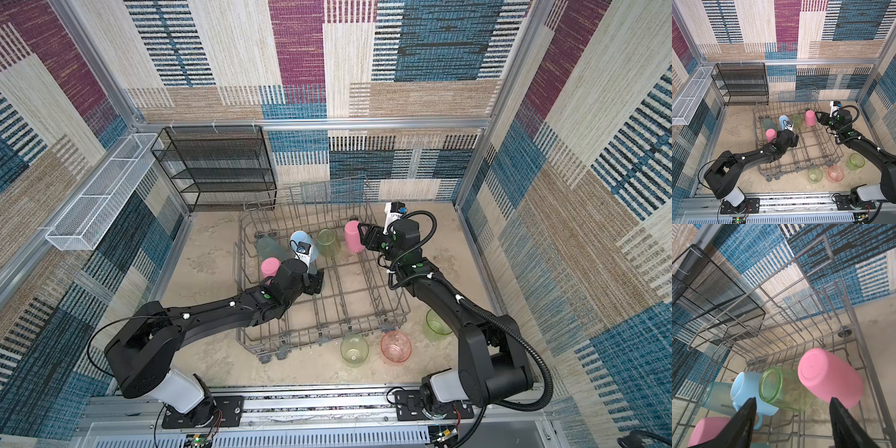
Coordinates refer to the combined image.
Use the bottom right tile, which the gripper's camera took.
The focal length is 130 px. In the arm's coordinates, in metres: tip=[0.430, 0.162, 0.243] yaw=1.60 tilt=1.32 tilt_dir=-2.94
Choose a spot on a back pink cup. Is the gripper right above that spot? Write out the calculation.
Back pink cup: at (830, 377)
Where the gripper would land: (860, 444)
Gap right in the picture: about 0.012 m (as if seen from straight overhead; perspective puts the point's pixel left of the landing spot)
Gap up in the picture: about 0.054 m
Picture right, in the arm's axes = (cos(yaw), sin(yaw)) = (cos(1.60), sin(1.60)) = (-0.029, 1.000)
Picture up, in the arm's axes = (-sin(yaw), cos(yaw)) = (-1.000, -0.029)
Move = gap right * picture right + gap up * picture up = 0.012 * (-0.029, 1.000) + 0.054 * (-1.000, -0.029) = (-0.054, 0.010) m
Target = tip + move = (0.430, 0.162) + (-0.054, 0.010) = (0.376, 0.172) m
Length of the move = sqrt((-0.054)^2 + 0.010^2) = 0.055 m
Lined up (within 0.02 m)? 0.055 >= 0.02, so no
